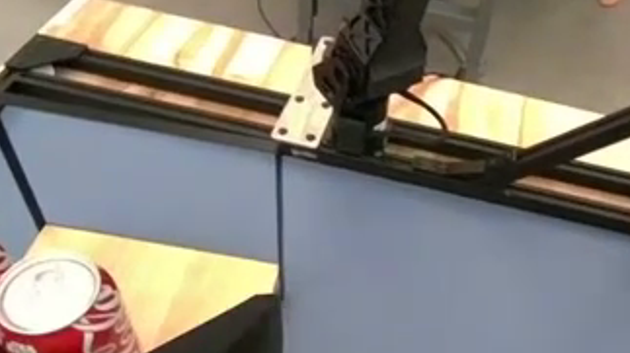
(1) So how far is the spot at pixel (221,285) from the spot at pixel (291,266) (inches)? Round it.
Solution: 3
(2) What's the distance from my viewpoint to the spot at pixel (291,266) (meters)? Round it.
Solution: 0.59
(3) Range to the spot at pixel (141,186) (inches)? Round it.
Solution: 26
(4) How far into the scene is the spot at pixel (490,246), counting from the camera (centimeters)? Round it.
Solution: 61
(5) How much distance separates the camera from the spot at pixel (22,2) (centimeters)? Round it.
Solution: 232
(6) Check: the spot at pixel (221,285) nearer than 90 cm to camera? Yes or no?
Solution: Yes
